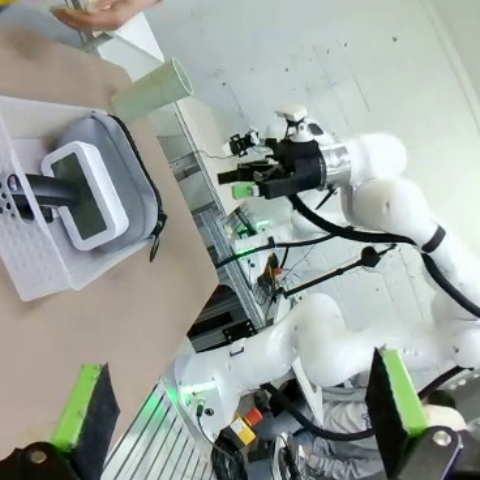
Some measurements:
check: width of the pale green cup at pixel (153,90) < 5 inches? Yes.
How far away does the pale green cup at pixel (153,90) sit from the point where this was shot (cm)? 93.7 centimetres.
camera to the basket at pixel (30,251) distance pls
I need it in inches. 18.1 inches.
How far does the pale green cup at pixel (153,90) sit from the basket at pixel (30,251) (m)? 0.569 metres.
